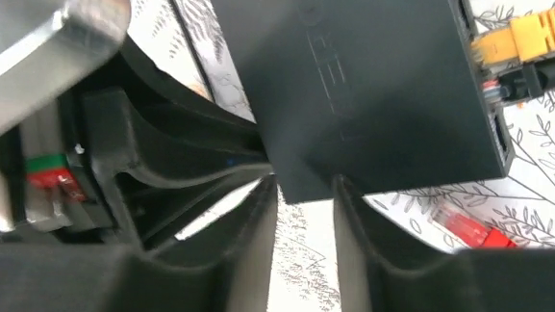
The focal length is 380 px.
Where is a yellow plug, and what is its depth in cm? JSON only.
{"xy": [531, 37], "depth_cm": 11.4}
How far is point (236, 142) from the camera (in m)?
0.18
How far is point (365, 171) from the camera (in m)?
0.15
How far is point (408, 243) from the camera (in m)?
0.08
